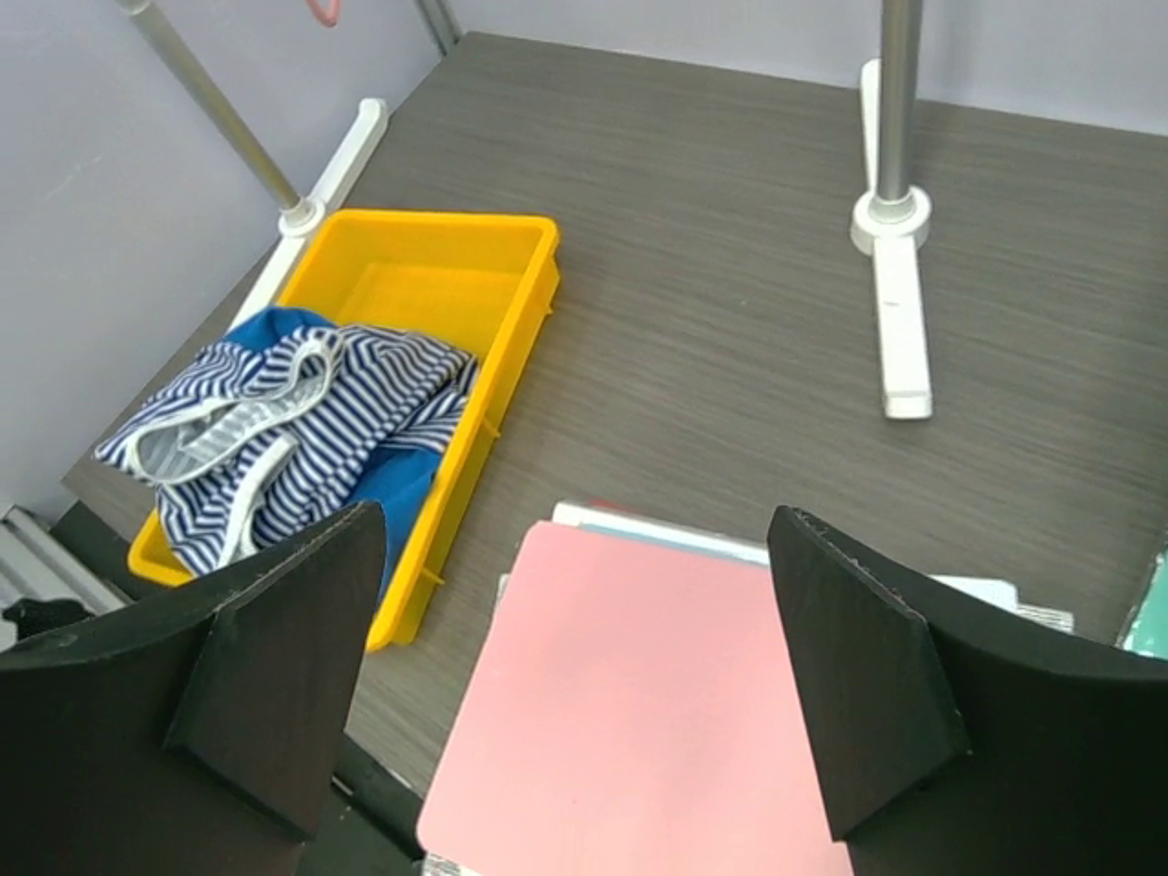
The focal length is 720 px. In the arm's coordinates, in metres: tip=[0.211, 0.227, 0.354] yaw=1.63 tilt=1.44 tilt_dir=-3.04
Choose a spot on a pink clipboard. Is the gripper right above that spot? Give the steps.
Pink clipboard: at (630, 738)
Where the gripper would land: (738, 749)
Gap right in the picture ≈ -0.064 m
Gap up in the picture ≈ 0.009 m
Picture right, in the arm's axes = (cos(yaw), sin(yaw)) = (cos(1.63), sin(1.63)) = (-0.059, 0.998)
Picture up, in the arm's axes = (-sin(yaw), cos(yaw)) = (-0.998, -0.059)
Move = gap right · picture right + gap up · picture up = -0.064 · (-0.059, 0.998) + 0.009 · (-0.998, -0.059) = (-0.005, -0.064) m
Target = tip + move = (0.211, 0.227) + (-0.005, -0.064) = (0.206, 0.163) m
Distance to move = √((-0.005)² + (-0.064)²) = 0.064 m
Lined up (within 0.02 m)? 0.064 ≥ 0.02, so no
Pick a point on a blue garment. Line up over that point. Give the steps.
Blue garment: at (298, 418)
Where the gripper would land: (738, 749)
Gap right in the picture ≈ -0.275 m
Gap up in the picture ≈ 0.214 m
Picture right, in the arm's axes = (cos(yaw), sin(yaw)) = (cos(1.63), sin(1.63)) = (-0.059, 0.998)
Picture up, in the arm's axes = (-sin(yaw), cos(yaw)) = (-0.998, -0.059)
Move = gap right · picture right + gap up · picture up = -0.275 · (-0.059, 0.998) + 0.214 · (-0.998, -0.059) = (-0.197, -0.287) m
Target = tip + move = (0.211, 0.227) + (-0.197, -0.287) = (0.014, -0.060) m
Distance to move = √((-0.197)² + (-0.287)²) = 0.348 m
Lined up before moving (within 0.02 m)? 0.348 ≥ 0.02, so no
